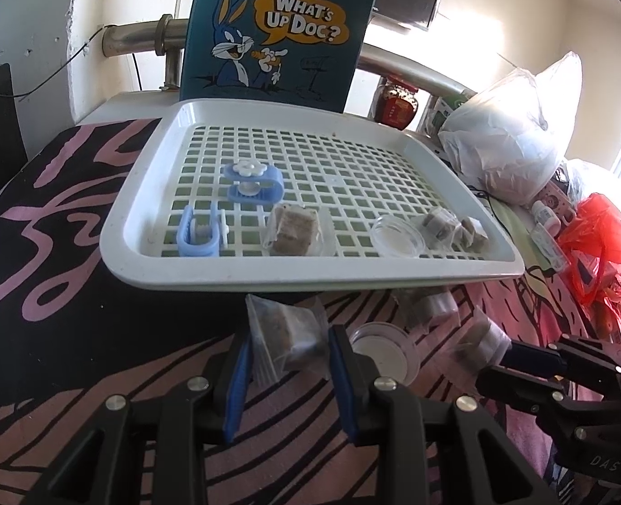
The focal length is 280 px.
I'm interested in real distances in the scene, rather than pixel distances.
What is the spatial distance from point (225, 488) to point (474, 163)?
0.464 metres

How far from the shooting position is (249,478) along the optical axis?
85 mm

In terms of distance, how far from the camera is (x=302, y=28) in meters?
0.311

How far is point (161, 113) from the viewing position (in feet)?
1.012

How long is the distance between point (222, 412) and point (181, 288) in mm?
58

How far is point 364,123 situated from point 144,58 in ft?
1.753

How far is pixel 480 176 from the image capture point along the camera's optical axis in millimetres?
357

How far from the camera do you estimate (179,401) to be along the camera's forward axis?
0.066 meters

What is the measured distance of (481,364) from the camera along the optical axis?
128 mm

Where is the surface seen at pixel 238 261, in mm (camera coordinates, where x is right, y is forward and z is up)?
(-32, 119, -4)

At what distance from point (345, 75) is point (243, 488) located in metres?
0.472

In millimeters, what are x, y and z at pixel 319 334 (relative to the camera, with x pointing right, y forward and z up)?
(4, 121, -37)

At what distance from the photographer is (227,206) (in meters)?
0.181

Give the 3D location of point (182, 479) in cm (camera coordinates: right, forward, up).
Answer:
(-2.6, 4.0, -4.9)

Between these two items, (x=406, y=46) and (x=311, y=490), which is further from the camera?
(x=406, y=46)

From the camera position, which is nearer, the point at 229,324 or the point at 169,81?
the point at 229,324

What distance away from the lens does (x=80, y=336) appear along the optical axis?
101mm

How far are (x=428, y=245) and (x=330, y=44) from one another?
13.05 inches

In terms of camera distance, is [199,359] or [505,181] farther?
[505,181]

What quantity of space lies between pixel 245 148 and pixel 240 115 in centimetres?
6.7

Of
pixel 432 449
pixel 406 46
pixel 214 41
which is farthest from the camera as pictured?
pixel 406 46

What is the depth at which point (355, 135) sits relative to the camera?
1.085 ft

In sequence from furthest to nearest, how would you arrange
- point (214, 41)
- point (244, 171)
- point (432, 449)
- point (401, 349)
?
point (214, 41)
point (244, 171)
point (401, 349)
point (432, 449)
